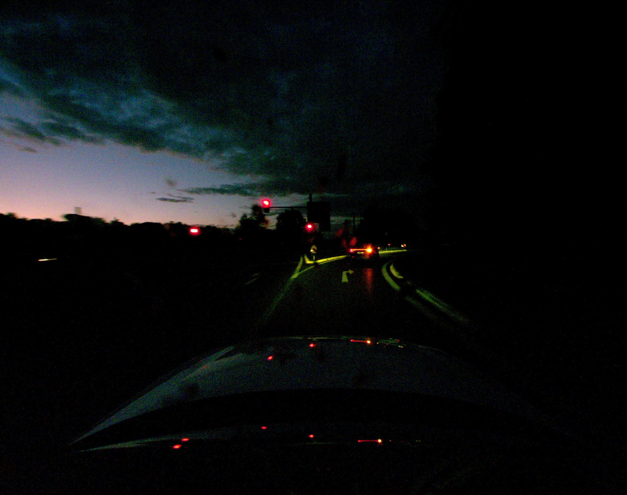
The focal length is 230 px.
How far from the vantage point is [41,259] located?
30.2 meters

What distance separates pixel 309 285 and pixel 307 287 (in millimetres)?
519

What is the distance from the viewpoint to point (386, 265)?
16300 millimetres

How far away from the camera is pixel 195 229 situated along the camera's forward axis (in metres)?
59.9

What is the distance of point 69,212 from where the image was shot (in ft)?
91.7

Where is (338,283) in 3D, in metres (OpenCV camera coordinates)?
(0.86, 1.50, 9.59)

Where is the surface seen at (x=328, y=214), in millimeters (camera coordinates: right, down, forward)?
(1179, -3398, 26017)

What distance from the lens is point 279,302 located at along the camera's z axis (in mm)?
6524

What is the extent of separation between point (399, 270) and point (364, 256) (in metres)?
5.13

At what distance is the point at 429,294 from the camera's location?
6663 mm

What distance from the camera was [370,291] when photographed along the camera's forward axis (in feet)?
25.8

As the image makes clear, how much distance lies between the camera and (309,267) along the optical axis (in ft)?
52.4

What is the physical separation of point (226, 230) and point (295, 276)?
176 ft

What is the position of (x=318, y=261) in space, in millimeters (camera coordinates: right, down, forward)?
(35, 1288, 20006)

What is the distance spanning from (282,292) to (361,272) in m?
6.16

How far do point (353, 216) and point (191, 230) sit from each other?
133ft

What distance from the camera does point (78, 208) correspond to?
96.6ft
